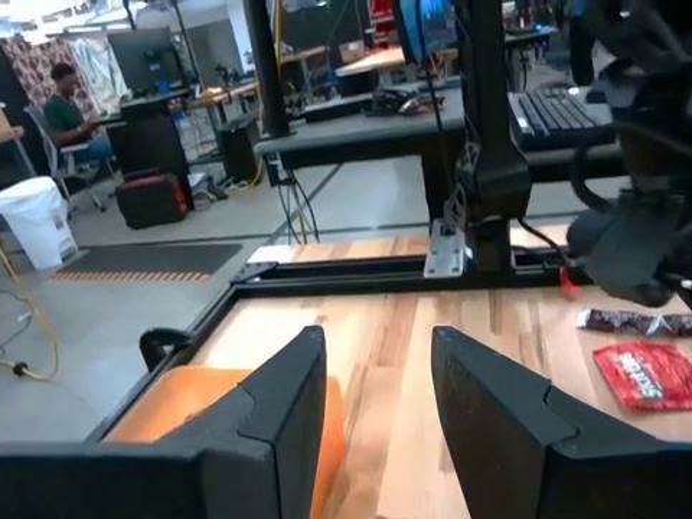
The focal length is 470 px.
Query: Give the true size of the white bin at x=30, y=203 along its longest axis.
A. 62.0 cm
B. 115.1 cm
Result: A
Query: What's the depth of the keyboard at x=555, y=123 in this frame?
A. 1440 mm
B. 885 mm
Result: B
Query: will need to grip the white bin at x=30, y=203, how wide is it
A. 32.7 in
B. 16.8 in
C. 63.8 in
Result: B
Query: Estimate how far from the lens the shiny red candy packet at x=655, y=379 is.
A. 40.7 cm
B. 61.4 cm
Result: A
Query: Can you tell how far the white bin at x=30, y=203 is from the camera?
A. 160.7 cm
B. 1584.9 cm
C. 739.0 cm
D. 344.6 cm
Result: D
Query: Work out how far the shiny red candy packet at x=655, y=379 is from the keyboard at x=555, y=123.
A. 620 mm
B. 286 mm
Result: A
